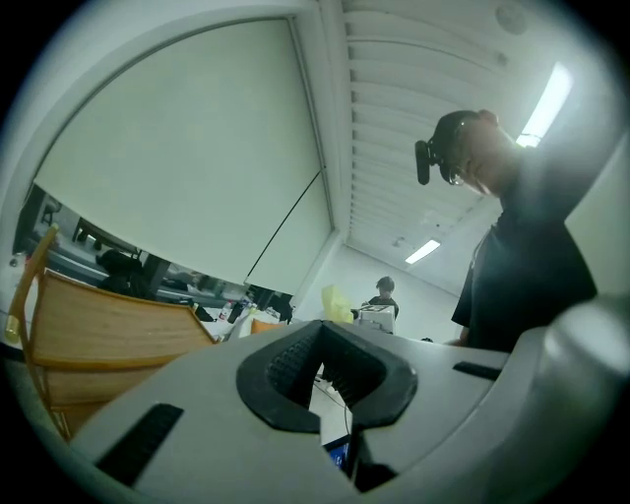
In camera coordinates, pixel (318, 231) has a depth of 2.8 m.
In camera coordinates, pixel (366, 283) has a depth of 3.7 m.
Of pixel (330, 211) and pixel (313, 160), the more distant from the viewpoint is pixel (330, 211).
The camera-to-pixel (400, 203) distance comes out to 2.2 m.
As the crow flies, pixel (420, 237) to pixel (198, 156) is 3.3 m.
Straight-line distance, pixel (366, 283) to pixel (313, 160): 3.1 m.
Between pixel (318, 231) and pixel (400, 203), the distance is 1.5 m.
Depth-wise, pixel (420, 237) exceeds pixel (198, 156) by 1.9 m.
